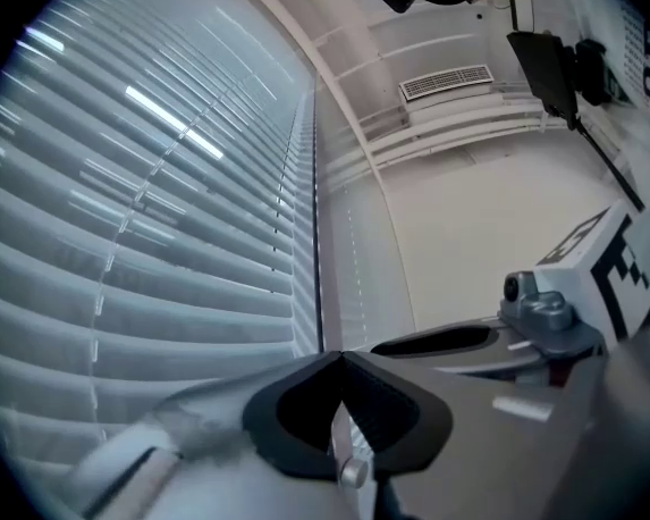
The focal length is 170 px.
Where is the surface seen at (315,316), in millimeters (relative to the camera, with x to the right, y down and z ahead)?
(-9, 53, 156)

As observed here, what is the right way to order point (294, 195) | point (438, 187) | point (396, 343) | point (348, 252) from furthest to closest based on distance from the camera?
1. point (438, 187)
2. point (348, 252)
3. point (294, 195)
4. point (396, 343)

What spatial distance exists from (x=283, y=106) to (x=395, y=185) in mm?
1727

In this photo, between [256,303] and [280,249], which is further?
[280,249]

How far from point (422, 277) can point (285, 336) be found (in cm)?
138.3

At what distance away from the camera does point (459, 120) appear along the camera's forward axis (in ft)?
3.312

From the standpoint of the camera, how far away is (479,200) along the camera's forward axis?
119.8 cm

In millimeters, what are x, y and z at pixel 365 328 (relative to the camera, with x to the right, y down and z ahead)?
(78, 133, 310)

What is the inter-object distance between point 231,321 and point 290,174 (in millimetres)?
209

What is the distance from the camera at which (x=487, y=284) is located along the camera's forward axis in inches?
39.09

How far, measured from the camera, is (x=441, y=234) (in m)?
1.291

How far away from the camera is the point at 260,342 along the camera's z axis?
0.132 meters

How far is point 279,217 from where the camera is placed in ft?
0.628

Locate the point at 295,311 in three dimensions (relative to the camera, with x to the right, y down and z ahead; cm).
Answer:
(-3.0, 5.1, 16.5)

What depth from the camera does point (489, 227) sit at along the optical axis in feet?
3.582

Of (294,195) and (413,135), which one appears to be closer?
(294,195)

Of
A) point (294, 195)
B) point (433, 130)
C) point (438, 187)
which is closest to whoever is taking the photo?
point (294, 195)

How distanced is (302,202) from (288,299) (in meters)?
0.125

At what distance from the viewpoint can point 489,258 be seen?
103.4 centimetres

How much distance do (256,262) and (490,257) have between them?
1650 mm

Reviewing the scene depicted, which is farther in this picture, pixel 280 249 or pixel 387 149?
pixel 387 149

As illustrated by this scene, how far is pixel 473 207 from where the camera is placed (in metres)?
1.211

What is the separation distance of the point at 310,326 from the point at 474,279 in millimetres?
1487
